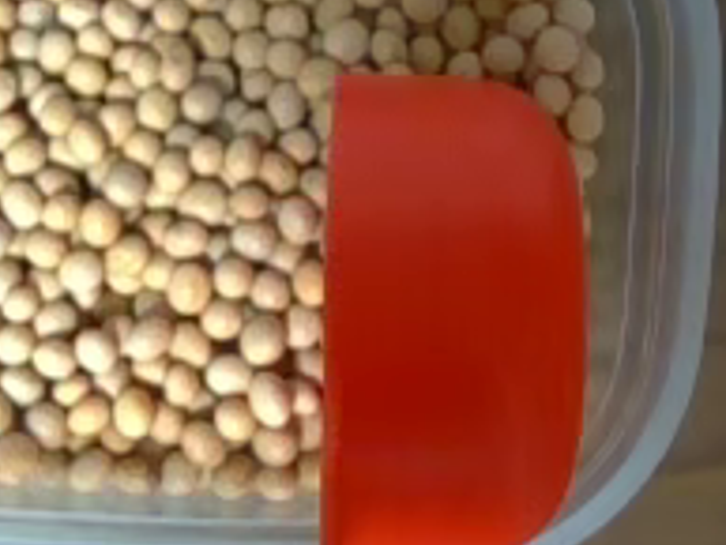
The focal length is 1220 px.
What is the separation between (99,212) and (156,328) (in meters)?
0.019

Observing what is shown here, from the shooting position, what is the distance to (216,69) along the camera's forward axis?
0.623 feet

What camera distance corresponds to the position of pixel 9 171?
0.599ft

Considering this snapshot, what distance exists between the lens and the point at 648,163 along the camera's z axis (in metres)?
0.183

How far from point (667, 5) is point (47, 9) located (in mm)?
91

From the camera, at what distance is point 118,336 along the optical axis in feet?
0.601

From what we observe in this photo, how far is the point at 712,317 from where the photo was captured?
25.2 centimetres

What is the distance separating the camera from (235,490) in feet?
0.601

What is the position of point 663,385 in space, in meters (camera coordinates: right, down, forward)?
(0.044, 0.017, 0.178)

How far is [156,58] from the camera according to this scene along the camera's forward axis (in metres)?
0.188

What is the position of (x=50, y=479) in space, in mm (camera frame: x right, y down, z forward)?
(-47, 31, 179)

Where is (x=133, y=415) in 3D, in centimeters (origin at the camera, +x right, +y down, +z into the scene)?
(-3.4, 2.2, 18.2)

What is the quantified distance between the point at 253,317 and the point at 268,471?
24mm

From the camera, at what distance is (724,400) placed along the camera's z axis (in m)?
0.252

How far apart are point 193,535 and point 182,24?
77 millimetres

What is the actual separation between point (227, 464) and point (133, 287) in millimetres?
30

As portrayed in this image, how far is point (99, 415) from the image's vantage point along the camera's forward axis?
182 mm
